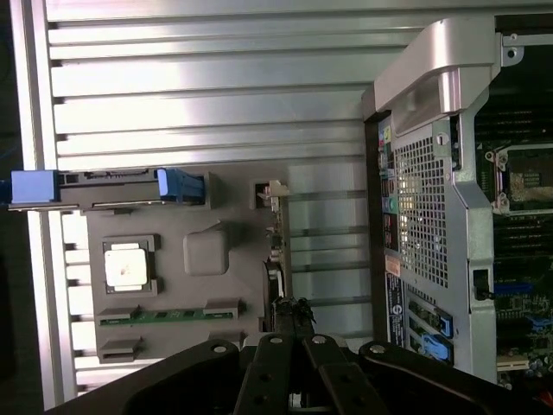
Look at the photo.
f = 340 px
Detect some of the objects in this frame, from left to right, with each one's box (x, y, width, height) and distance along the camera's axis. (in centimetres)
- green RAM stick: [100, 309, 132, 17], 35.4 cm
- silver computer case: [363, 16, 158, 366], 25.0 cm

